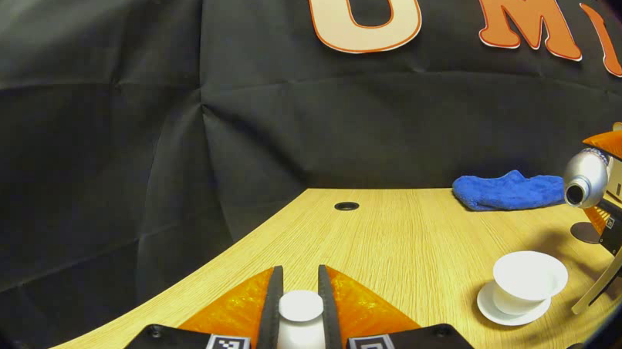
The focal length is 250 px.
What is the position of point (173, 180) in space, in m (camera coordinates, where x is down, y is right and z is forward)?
(0.019, -0.337, 0.539)

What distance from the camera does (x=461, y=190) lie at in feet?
1.622

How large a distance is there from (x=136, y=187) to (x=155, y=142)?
128 millimetres

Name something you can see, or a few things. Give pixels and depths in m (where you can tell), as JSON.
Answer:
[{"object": "white saucer", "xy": [495, 313]}, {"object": "dark round coaster", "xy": [583, 233]}, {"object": "table", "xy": [386, 240], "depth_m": 0.377}, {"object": "crumpled blue cloth", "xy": [507, 190], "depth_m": 0.426}, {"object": "white teacup", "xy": [528, 276]}]

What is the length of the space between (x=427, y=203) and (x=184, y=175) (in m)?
0.595

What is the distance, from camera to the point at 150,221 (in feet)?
1.544

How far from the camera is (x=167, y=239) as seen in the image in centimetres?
51.6

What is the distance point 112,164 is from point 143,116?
142 mm

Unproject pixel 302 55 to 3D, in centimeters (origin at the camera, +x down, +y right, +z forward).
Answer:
(-35.6, -1.7, 57.9)

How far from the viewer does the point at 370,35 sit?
0.508 meters

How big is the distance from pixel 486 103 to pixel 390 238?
1.432 feet

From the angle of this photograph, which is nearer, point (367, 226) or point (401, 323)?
point (401, 323)

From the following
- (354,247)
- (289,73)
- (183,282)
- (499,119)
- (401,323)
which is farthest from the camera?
(289,73)

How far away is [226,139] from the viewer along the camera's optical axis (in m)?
0.664

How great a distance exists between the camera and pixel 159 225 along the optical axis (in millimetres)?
495

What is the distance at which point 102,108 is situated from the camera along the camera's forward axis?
33.9 centimetres

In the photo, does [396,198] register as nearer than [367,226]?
No

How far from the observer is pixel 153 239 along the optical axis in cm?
47.2
